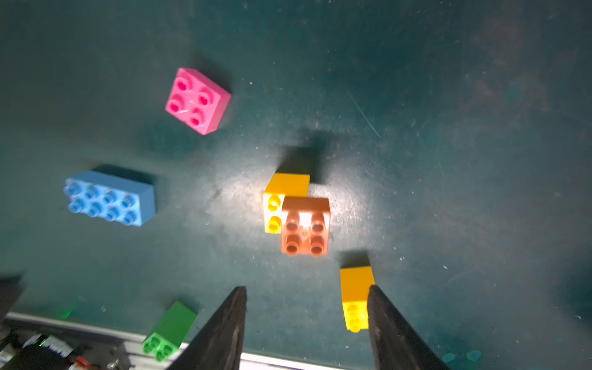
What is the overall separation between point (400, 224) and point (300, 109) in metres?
0.134

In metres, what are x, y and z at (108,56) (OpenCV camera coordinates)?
(-0.153, -0.093, 0.165)

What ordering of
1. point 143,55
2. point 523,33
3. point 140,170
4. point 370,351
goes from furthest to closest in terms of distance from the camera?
1. point 370,351
2. point 140,170
3. point 143,55
4. point 523,33

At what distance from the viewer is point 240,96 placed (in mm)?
166

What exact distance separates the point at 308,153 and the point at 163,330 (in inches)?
9.73

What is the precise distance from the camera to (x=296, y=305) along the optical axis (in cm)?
24.5

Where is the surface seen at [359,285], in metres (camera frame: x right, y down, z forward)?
(0.056, 0.092, 0.197)

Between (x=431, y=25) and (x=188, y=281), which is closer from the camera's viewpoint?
(x=431, y=25)

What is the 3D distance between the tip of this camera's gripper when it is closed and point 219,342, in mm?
37

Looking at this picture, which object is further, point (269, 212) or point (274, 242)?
point (274, 242)

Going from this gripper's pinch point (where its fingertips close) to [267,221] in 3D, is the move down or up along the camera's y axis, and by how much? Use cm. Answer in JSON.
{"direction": "up", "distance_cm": 2.3}

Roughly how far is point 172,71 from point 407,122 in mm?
188

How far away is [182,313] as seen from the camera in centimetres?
25.5

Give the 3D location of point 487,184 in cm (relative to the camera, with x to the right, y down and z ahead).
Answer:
(15.6, 0.2, 17.3)

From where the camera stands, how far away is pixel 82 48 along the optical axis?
0.540ft

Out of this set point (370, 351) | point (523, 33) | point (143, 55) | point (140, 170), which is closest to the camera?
point (523, 33)

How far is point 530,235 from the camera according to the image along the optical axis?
0.612 feet

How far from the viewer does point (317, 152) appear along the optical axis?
177mm

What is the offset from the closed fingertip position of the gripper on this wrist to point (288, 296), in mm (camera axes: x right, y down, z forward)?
(-14, 74, 146)

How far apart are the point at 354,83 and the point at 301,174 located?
3.11 inches

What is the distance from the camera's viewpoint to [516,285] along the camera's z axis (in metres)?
0.207

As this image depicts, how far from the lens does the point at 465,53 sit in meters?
0.143

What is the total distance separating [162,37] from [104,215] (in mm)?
153

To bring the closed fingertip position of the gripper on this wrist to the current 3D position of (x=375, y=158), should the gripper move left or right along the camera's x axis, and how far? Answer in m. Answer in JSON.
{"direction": "right", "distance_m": 0.062}

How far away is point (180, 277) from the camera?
0.245 m

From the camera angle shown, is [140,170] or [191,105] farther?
[140,170]

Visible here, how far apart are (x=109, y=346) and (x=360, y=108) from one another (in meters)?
0.433
